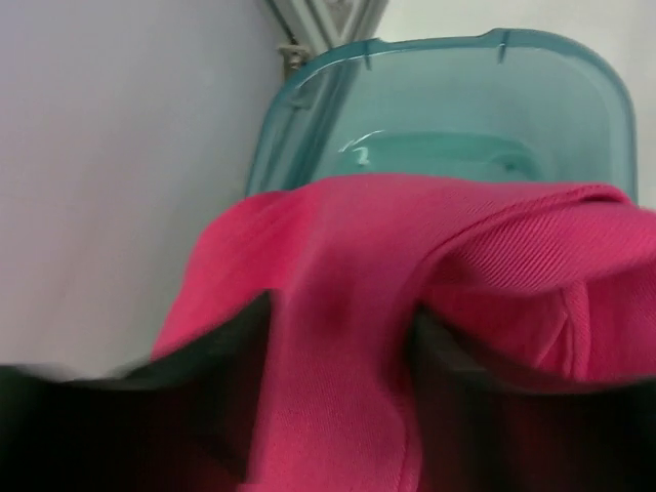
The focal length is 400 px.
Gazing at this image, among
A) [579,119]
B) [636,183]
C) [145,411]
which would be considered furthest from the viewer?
[579,119]

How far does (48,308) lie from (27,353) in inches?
1.34

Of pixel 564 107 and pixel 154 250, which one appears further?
pixel 154 250

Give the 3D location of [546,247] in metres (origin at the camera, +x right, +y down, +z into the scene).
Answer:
(0.062, 0.000, 0.115)

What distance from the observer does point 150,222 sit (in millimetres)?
326

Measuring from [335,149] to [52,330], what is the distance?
0.276 m

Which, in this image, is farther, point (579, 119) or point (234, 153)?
point (234, 153)

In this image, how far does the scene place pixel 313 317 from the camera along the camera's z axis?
0.462ft

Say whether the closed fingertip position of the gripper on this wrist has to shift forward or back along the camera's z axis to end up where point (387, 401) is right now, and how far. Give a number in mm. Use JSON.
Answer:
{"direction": "back", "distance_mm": 25}

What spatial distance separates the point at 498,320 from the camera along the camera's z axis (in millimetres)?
136

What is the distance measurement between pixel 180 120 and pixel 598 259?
298 millimetres

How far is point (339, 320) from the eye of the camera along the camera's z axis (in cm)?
13.8

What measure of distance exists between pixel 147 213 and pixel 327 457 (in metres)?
0.260

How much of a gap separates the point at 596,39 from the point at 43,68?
1.346 feet

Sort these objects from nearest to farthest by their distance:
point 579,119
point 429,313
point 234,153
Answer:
1. point 429,313
2. point 579,119
3. point 234,153

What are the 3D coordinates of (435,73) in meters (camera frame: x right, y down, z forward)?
(0.080, -0.136, 0.313)

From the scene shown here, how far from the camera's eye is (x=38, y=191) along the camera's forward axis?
241mm

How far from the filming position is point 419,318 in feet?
0.390

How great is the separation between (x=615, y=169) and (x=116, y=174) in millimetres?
322

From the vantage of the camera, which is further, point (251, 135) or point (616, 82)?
point (251, 135)

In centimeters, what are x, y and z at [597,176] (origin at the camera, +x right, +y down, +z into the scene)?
(16.1, -4.3, 24.1)

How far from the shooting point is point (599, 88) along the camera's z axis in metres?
0.245

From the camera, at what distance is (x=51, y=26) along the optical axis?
21.7cm

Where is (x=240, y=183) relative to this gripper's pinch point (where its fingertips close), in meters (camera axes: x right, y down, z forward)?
(-0.094, -0.082, 0.252)

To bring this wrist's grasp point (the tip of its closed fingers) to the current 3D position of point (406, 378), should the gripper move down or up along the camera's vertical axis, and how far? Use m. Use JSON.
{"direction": "down", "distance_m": 0.023}

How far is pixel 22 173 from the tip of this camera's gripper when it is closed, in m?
0.209

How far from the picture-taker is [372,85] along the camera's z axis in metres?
0.337
